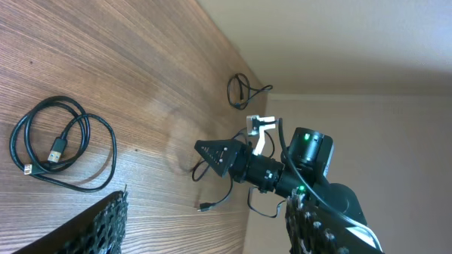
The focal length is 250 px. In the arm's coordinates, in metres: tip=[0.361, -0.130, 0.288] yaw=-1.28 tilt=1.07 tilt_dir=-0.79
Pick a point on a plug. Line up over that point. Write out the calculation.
Plug: at (60, 144)
Where the gripper would land: left of the image
Offset right in the image ≈ 0.086 m
Offset up in the image ≈ -0.008 m
Image right, in the arm's axes = (cos(yaw), sin(yaw)) = (cos(-1.28), sin(-1.28)) = (0.287, -0.958)
Image up, in the arm's axes = (-sin(yaw), cos(yaw)) = (0.958, 0.287)
Move = offset right · image right + offset up · image up = 0.086 · (0.287, -0.958) + (-0.008) · (0.958, 0.287) = (0.017, -0.085) m
New position = tip + move = (0.361, -0.130) + (0.017, -0.085) = (0.378, -0.215) m
Distance to move = √(0.017² + (-0.085)²) = 0.087 m
Already lined up (within 0.02 m)? 0.087 ≥ 0.02, so no
